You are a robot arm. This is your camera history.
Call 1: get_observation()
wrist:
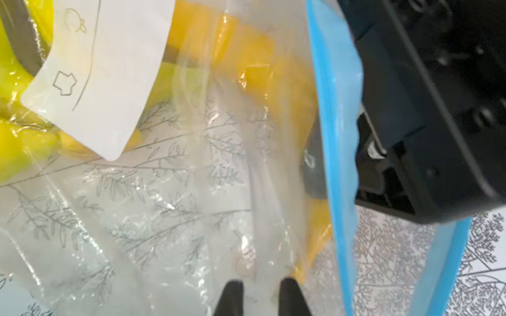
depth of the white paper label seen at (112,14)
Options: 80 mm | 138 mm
138 mm
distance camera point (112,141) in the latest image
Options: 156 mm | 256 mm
156 mm
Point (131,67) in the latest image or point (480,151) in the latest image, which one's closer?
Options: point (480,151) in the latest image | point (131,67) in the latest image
point (480,151) in the latest image
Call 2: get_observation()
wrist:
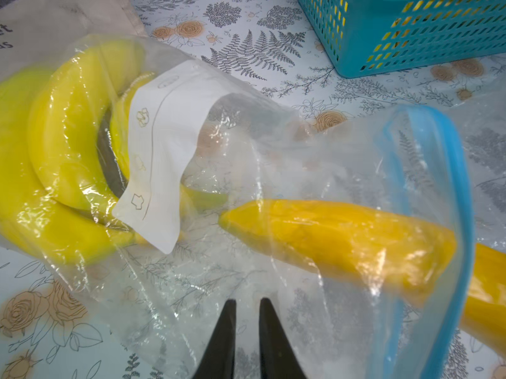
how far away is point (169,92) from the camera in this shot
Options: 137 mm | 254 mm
137 mm
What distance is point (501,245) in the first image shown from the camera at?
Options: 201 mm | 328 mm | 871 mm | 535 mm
201 mm
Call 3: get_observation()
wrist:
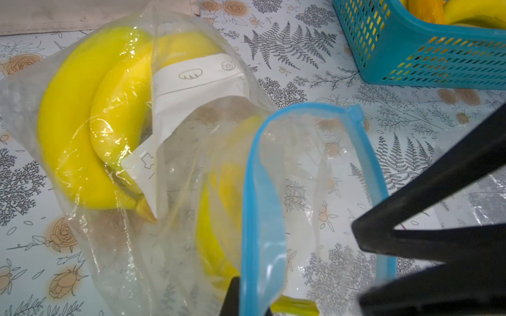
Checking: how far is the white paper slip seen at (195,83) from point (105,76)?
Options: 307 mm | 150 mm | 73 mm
73 mm
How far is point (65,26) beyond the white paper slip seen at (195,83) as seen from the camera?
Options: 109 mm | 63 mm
109 mm
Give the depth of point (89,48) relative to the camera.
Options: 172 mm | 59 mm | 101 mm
172 mm
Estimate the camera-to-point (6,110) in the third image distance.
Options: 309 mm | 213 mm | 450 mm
213 mm
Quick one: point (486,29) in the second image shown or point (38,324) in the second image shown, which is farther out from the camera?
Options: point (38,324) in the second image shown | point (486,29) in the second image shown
point (486,29) in the second image shown
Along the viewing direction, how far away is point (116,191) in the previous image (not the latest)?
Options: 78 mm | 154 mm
154 mm
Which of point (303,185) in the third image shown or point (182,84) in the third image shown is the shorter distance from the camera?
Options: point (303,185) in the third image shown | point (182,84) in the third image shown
point (182,84) in the third image shown
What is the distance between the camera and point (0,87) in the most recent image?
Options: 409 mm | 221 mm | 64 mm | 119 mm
221 mm
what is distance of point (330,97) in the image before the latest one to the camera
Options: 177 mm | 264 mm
264 mm
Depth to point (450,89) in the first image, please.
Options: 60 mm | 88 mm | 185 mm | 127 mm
88 mm
